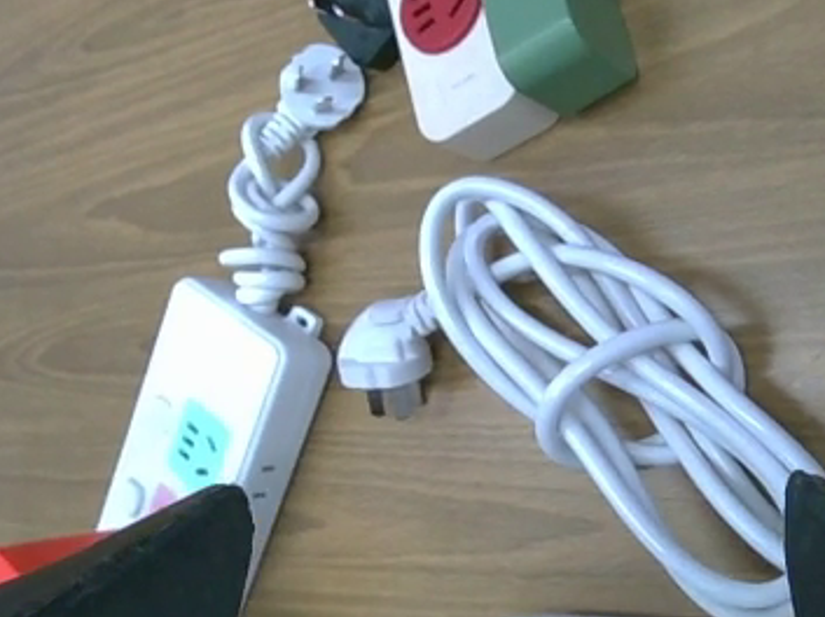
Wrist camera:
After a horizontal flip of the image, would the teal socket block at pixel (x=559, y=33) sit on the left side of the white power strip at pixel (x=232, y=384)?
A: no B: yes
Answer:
B
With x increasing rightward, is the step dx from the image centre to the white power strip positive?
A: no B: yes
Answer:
A
